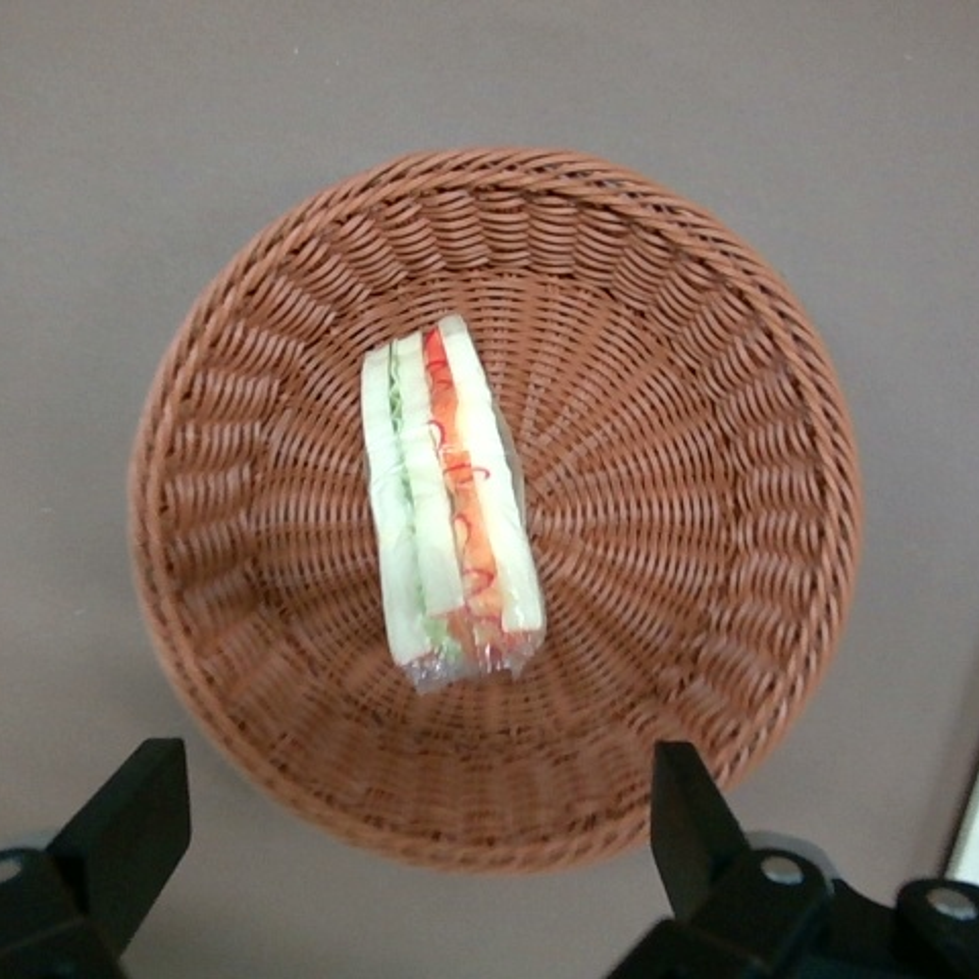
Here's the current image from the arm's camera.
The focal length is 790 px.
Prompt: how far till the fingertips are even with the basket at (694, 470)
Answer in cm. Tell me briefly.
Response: 19.9 centimetres in the pointing direction.

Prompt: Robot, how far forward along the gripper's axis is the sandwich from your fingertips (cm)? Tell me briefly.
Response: Something like 11.8 centimetres.

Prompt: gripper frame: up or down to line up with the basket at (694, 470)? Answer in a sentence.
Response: You'd move up.

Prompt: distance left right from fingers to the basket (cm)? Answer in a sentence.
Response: I'd say 10.7 centimetres right.

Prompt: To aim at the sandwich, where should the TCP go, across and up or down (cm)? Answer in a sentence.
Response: Correction is 0.1 centimetres right and 3.3 centimetres up.

